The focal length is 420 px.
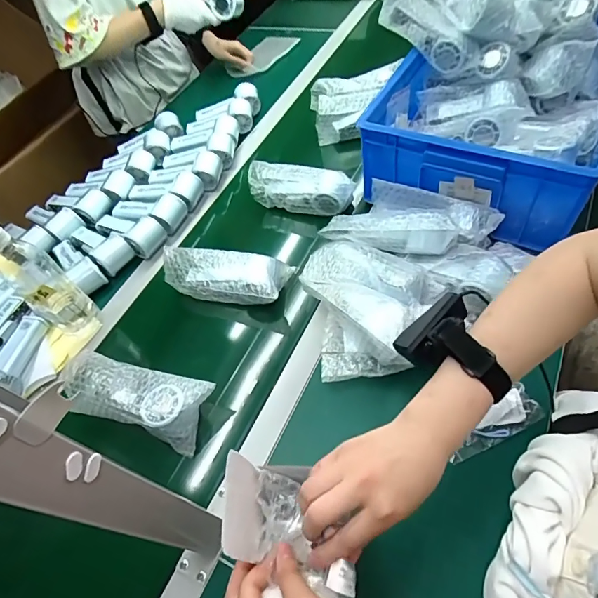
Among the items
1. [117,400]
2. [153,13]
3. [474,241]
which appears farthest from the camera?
[153,13]

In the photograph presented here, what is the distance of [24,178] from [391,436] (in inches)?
45.39

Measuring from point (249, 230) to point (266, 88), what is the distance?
50.7cm

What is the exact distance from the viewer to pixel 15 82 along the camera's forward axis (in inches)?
50.13

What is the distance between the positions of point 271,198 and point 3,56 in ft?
3.583

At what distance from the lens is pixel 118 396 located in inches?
22.05

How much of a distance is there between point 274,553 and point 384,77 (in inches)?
34.85

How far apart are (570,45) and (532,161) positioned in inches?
10.62

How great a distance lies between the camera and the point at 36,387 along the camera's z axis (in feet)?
2.095

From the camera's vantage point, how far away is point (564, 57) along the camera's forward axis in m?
0.657

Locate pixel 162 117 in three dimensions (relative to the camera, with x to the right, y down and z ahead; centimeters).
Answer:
(-30.6, -40.6, 94.8)

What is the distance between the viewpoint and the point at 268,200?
79.1cm

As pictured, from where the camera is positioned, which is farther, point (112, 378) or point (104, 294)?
point (104, 294)

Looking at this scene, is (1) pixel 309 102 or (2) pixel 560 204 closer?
(2) pixel 560 204

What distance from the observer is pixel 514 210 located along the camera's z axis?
629 millimetres

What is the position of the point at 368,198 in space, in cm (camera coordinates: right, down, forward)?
(12.5, -18.2, 76.3)

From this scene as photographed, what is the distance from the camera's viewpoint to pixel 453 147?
0.590m

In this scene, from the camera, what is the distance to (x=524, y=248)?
2.176ft

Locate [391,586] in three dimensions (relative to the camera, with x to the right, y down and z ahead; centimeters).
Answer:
(10.7, 33.2, 48.9)

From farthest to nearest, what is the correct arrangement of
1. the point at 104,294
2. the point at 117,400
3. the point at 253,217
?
the point at 253,217 > the point at 104,294 > the point at 117,400

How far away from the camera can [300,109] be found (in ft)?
3.112

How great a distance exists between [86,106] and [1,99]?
17.91 inches
